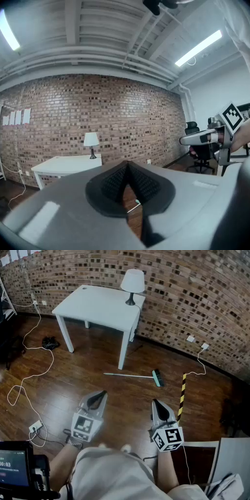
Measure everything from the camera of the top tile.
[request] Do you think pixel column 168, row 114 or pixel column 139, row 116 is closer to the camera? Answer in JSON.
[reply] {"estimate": "pixel column 139, row 116"}
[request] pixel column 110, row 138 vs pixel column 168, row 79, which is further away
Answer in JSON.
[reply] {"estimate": "pixel column 168, row 79"}
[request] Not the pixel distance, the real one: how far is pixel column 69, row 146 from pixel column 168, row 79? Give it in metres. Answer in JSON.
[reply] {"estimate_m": 3.12}
